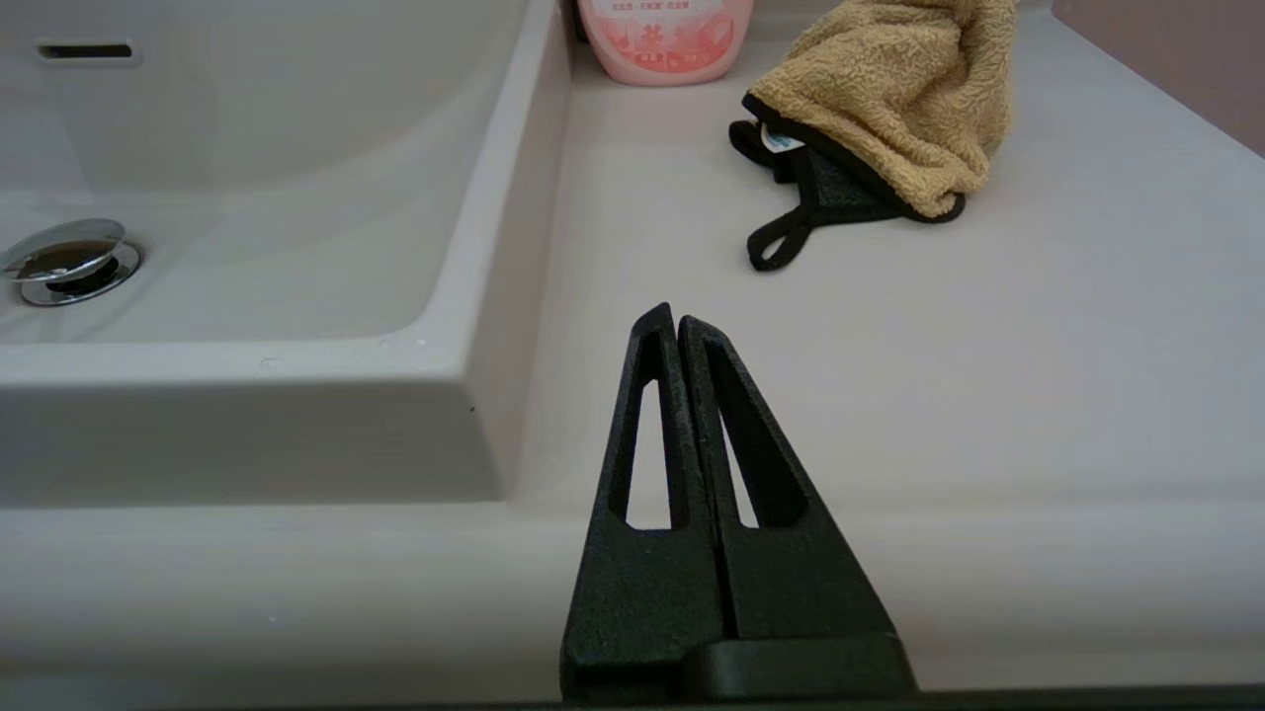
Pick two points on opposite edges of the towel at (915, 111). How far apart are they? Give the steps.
Real size ≈ 12.2 cm
Edges: (750, 111), (1010, 111)
Size in the image = 1010 − 750 = 260 px
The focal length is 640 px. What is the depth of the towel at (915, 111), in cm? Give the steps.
Distance = focal length × real size ÷ size in the image = 640 × 12.2 ÷ 260 = 30.0 cm
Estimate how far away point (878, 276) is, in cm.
28.3
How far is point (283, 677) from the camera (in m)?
0.184
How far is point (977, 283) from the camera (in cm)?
27.8
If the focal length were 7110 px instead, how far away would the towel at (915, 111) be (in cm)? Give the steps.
Distance = focal length × real size ÷ size in the image = 7110 × 12.2 ÷ 260 = 333.6 cm
